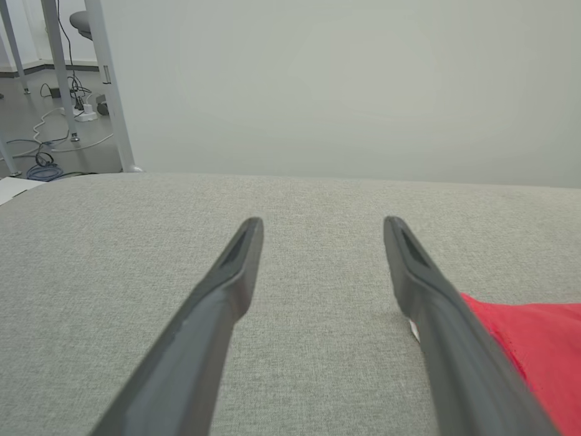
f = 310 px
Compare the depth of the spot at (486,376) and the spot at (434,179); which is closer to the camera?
the spot at (486,376)
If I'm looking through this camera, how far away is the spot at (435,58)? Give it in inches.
approximately 22.2 inches
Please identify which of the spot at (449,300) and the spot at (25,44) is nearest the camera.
the spot at (449,300)
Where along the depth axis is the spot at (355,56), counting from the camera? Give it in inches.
approximately 22.3 inches
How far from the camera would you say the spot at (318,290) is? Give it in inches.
approximately 10.3 inches
